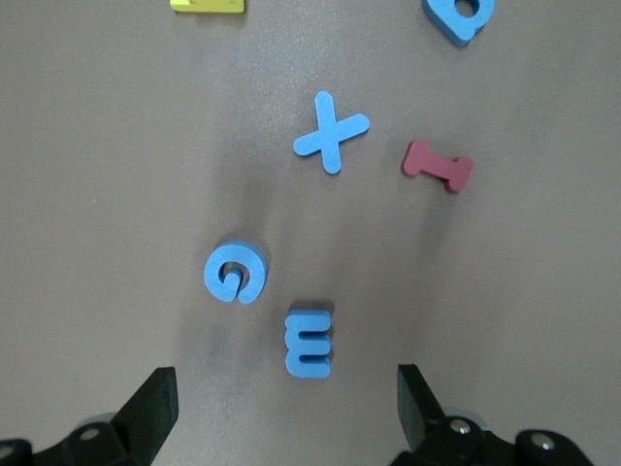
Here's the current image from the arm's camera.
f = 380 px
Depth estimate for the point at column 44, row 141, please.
185 mm or so.
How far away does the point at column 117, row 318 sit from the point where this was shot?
Looks like 204 mm.
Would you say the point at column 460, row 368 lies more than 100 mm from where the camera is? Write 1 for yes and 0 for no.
1
